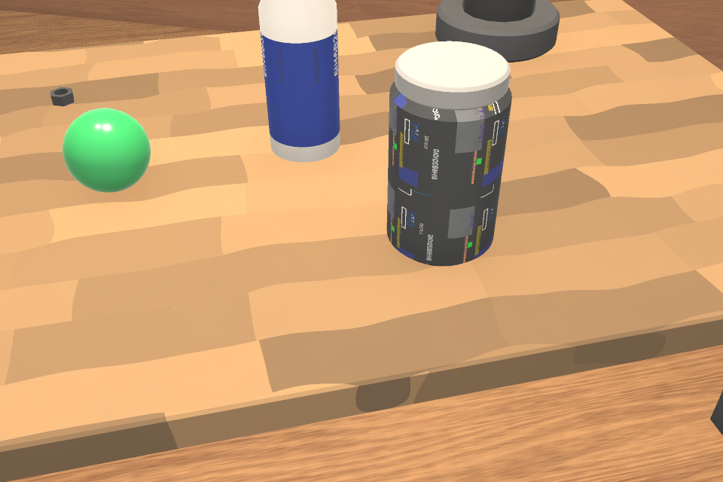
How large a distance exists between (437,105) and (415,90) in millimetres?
16

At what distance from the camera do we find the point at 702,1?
8.716 feet

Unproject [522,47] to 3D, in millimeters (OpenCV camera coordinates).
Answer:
(167, -201, 776)

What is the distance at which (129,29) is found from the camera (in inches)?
126.04

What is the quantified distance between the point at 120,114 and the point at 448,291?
0.938ft

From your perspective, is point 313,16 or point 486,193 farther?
point 313,16

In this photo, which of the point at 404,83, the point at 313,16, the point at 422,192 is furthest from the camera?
the point at 313,16

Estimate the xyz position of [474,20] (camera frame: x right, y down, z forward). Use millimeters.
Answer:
(120, -233, 788)

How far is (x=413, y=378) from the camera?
0.448m

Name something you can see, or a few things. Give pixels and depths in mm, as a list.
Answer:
- jar [446, 151]: 460 mm

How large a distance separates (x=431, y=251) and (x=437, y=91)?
0.118m

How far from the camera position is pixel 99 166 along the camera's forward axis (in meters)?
0.558

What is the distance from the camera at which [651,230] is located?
55.6 centimetres

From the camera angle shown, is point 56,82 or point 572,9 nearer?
point 56,82

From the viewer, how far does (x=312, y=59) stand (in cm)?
57.9

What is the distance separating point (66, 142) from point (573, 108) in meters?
0.452

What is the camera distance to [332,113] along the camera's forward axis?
62.0cm

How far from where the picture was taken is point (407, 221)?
0.505 metres
